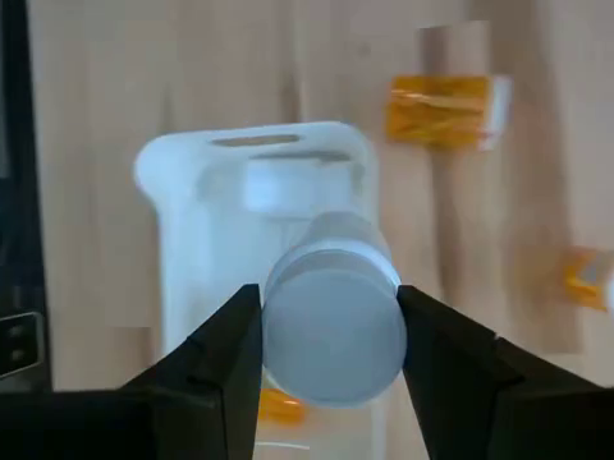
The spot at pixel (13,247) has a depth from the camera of 334 mm.
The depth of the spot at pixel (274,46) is 310 mm.
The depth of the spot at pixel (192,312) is 319 mm.
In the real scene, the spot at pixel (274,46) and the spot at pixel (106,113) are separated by 148 mm, point to point.
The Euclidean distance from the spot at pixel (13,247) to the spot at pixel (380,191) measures 301 mm.
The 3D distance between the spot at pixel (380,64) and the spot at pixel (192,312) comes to 232 mm.
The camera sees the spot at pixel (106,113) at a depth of 334 mm.
